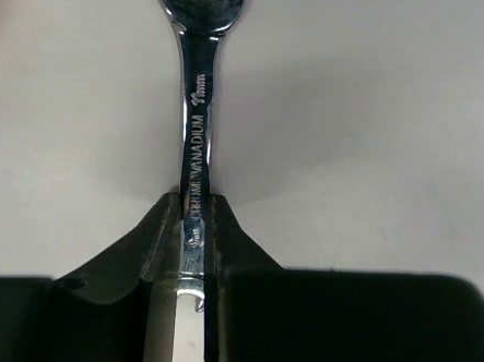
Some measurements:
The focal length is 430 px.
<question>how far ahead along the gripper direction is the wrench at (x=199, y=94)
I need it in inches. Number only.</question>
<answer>0.4</answer>
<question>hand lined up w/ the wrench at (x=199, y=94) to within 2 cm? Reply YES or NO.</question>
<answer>NO</answer>
